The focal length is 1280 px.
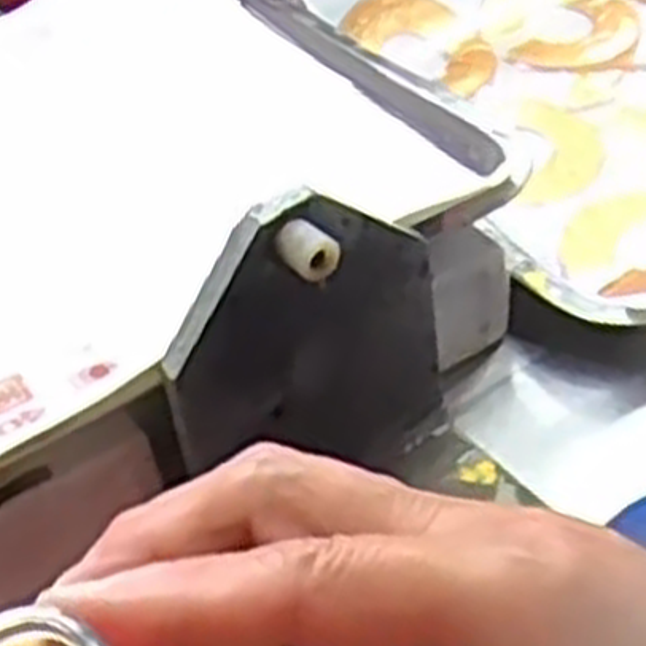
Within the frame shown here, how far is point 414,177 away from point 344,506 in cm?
32.0

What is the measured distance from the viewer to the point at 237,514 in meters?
0.240

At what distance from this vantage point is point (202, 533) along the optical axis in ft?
0.786

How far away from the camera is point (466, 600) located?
0.693 ft

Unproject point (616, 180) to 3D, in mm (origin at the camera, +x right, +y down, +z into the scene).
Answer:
(129, -63, 569)

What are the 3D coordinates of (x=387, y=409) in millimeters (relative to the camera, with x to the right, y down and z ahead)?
(23, 30, 461)

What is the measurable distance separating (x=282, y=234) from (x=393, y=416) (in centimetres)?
10.6

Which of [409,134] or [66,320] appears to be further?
[409,134]

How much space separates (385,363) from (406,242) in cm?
4.5

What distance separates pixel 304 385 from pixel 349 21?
300 millimetres

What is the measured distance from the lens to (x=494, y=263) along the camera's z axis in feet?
1.618

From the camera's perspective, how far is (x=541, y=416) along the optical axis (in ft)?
1.664

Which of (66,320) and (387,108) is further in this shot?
(387,108)

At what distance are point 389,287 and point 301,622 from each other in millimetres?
227

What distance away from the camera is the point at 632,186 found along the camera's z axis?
1.867 feet

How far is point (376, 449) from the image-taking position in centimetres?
46.6

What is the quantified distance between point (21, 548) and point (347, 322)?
0.128 meters

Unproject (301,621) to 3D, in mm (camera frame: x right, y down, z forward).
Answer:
(-4, 47, 210)

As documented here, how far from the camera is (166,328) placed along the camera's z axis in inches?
17.26

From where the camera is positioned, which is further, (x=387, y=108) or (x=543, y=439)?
(x=387, y=108)

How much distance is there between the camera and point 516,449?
502mm
